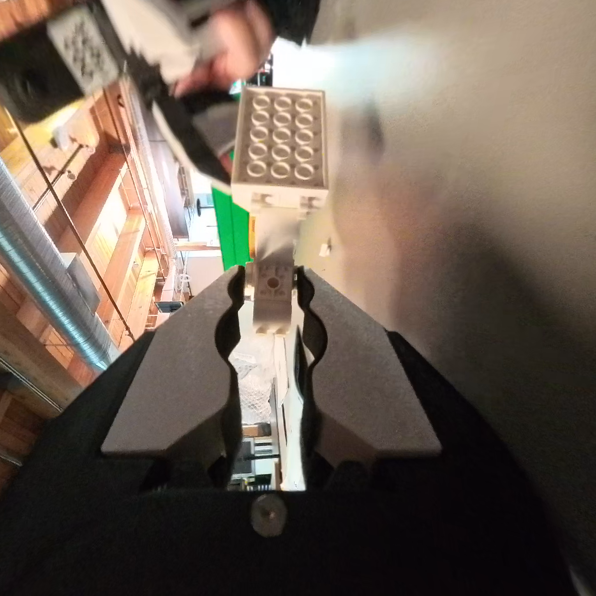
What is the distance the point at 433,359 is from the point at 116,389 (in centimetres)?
8.8

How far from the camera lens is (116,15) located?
0.502 ft

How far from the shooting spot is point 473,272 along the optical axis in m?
0.08

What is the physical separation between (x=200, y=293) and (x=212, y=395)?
0.152ft

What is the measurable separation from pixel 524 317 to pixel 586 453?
2.5 cm

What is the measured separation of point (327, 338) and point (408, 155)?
0.07m

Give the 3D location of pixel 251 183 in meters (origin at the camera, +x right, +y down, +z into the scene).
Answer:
(-0.016, -0.038, 0.104)

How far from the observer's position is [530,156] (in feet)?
0.21

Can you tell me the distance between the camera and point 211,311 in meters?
0.10

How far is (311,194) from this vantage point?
10.8cm

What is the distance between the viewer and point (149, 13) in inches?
4.74

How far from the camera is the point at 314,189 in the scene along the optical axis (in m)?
0.11

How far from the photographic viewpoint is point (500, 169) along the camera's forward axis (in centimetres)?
7.2

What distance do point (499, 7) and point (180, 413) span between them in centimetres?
11.1

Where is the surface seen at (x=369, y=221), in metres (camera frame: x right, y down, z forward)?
(0.031, -0.034, 0.144)

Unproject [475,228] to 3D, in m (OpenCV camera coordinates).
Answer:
(0.042, -0.016, 0.080)

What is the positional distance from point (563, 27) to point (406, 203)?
56mm

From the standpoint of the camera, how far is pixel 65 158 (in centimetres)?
438.6
